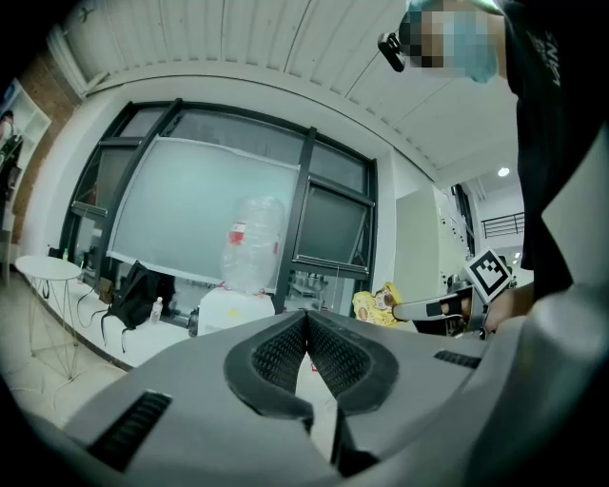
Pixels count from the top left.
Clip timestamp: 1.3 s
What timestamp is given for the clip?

The timestamp given is 1.3 s.

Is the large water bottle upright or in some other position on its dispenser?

Upside down

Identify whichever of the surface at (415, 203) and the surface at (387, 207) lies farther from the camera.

the surface at (387, 207)

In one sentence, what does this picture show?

It shows an indoor room seen from a gripper-mounted camera, with a masked person on the right and a water dispenser in front of a large window.

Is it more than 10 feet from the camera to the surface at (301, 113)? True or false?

false

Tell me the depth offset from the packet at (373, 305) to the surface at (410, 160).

~5.0 feet

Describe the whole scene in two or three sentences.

A fisheye view looks past a grey gripper with black textured fingers into a white room with a large dark-framed window. A water dispenser with a big clear bottle stands near the window, with a black bag to its left and a small round white table further left. On the right, a person in dark clothing and a face mask stands close by, near a yellow package and a black-and-white square marker.

